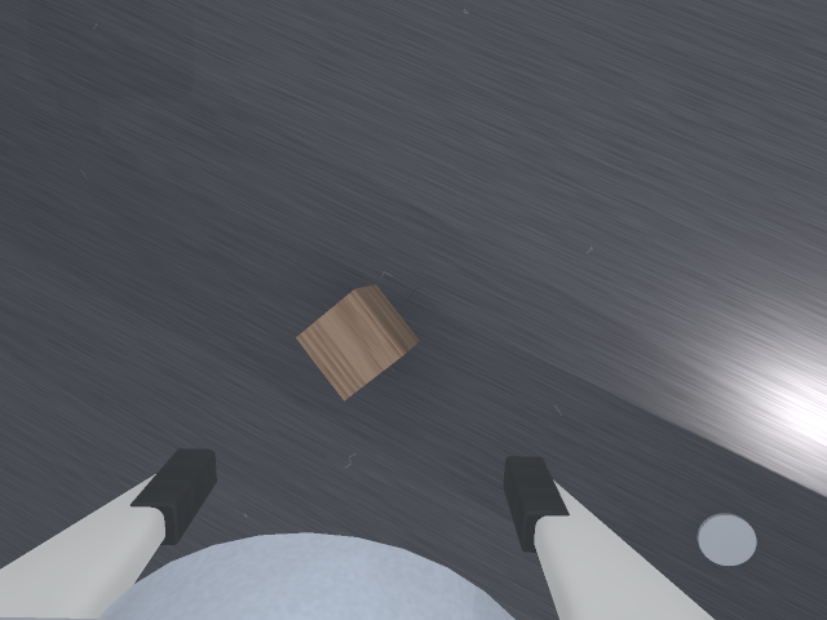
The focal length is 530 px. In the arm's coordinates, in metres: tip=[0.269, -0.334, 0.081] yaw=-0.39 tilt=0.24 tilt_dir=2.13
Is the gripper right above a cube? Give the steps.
Cube: at (357, 340)
Going straight down, the gripper lands at: (430, 374)
Gap right in the image ≈ -0.024 m
Gap up in the image ≈ 0.018 m
Image right, in the arm's axes = (cos(yaw), sin(yaw)) = (cos(-0.39), sin(-0.39)) = (0.925, -0.380)
Image up, in the arm's axes = (-sin(yaw), cos(yaw)) = (0.380, 0.925)
Move = gap right × image right + gap up × image up = -0.024 × (0.925, -0.380) + 0.018 × (0.380, 0.925) = (-0.015, 0.026) m
New position = tip + move = (0.269, -0.334) + (-0.015, 0.026) = (0.254, -0.308) m
Distance to move = √((-0.015)² + 0.026²) = 0.030 m
Lined up (within 0.02 m)? 0.030 ≥ 0.02, so no
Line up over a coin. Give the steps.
Coin: at (726, 539)
Going straight down, the gripper lands at: (430, 374)
Gap right in the image ≈ 0.124 m
Gap up in the image ≈ -0.059 m
Image right, in the arm's axes = (cos(yaw), sin(yaw)) = (cos(-0.39), sin(-0.39)) = (0.925, -0.380)
Image up, in the arm's axes = (-sin(yaw), cos(yaw)) = (0.380, 0.925)
Move = gap right × image right + gap up × image up = 0.124 × (0.925, -0.380) + (-0.059) × (0.380, 0.925) = (0.092, -0.102) m
New position = tip + move = (0.269, -0.334) + (0.092, -0.102) = (0.361, -0.436) m
Distance to move = √(0.092² + (-0.102)²) = 0.137 m
Already lined up (within 0.02 m)? 0.137 ≥ 0.02, so no
